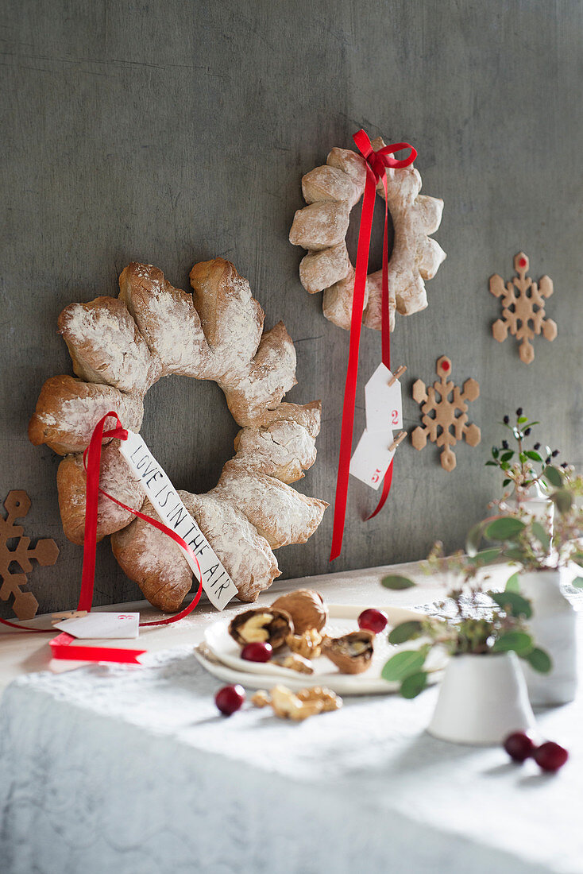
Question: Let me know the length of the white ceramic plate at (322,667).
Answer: 169 mm

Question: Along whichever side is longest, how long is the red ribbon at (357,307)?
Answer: 443 mm

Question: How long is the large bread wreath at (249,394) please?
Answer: 329 mm

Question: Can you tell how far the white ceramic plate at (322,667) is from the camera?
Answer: 877 mm

